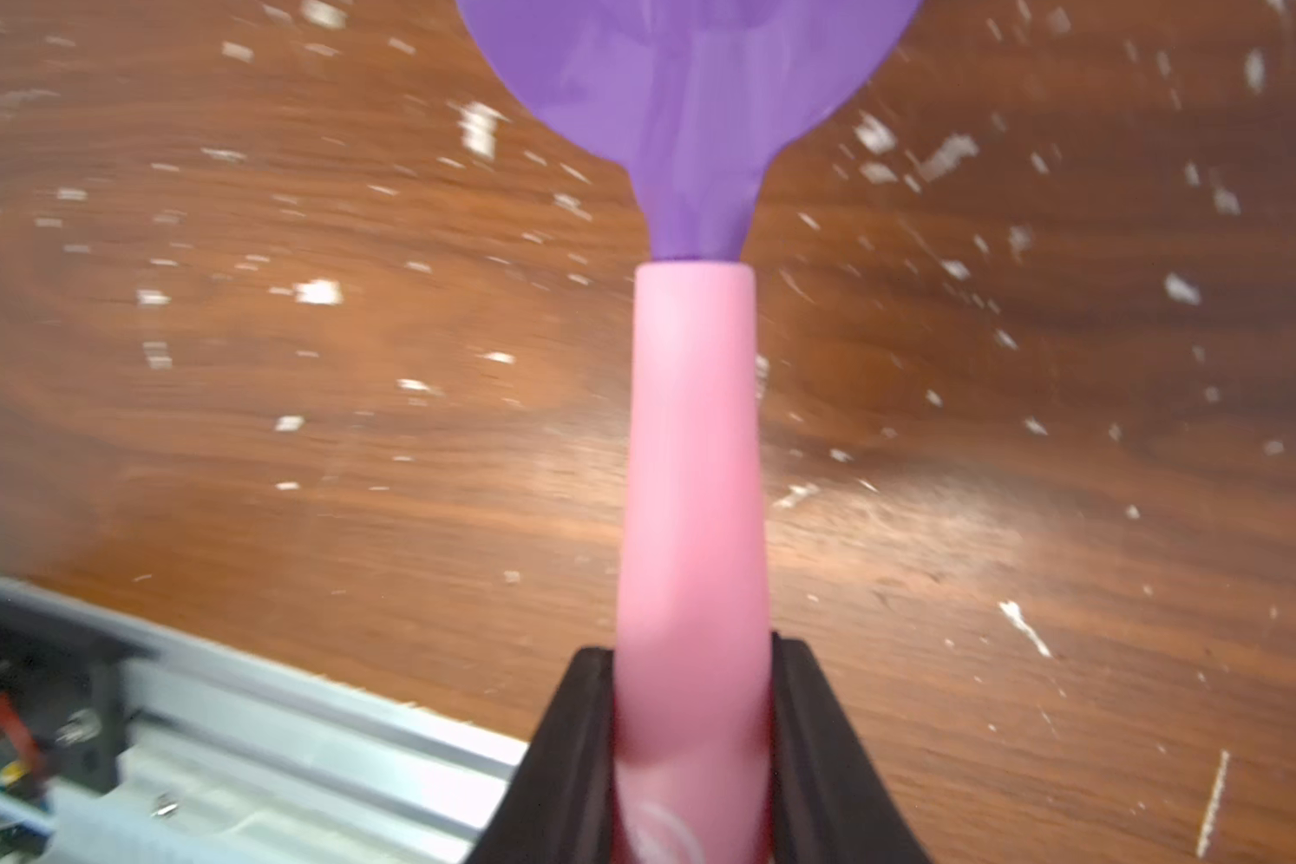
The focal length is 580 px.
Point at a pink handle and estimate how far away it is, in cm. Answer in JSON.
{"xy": [692, 613], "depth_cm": 7.3}
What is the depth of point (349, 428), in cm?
22.0
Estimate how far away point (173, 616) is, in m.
0.256
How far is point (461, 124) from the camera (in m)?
0.196
